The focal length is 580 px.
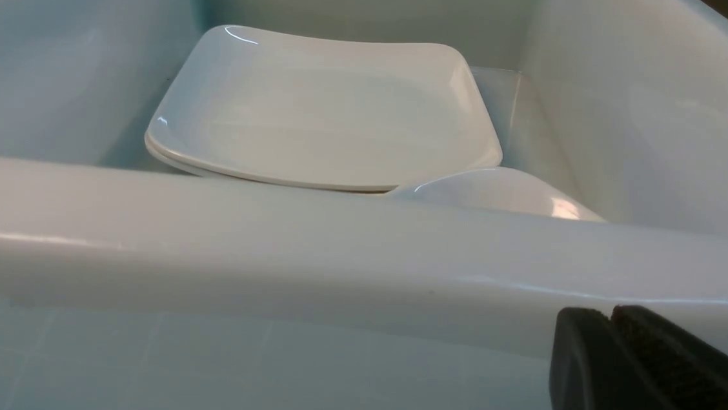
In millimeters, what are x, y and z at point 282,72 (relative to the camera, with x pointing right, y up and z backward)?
(-68, 110, -487)

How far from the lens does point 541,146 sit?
0.471 meters

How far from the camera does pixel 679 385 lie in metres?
0.089

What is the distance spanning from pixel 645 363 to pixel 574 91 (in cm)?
40.9

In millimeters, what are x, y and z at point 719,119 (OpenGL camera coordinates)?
(175, 42, -284)

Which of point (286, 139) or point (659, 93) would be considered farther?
point (286, 139)

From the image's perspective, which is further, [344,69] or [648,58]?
[344,69]

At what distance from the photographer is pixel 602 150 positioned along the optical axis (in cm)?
40.2

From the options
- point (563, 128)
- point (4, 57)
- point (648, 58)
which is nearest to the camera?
point (4, 57)

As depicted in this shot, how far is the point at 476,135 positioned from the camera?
428 millimetres

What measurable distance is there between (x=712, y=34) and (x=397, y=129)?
209 mm

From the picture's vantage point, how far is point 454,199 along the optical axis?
0.324 metres

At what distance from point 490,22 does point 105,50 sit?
35.2cm

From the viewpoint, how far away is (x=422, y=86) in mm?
496

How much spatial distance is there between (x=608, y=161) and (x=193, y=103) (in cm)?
29.3

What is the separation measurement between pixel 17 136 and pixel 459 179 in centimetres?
23.6

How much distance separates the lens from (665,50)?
34.0cm

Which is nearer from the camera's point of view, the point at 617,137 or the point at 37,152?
the point at 37,152

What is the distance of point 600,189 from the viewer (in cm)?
40.0

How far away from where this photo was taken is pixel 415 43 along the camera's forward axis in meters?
0.539

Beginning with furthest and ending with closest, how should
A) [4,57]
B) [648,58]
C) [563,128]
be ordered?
1. [563,128]
2. [648,58]
3. [4,57]

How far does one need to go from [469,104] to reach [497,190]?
0.155 meters

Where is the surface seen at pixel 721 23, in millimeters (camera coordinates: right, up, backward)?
(190, 96, -305)
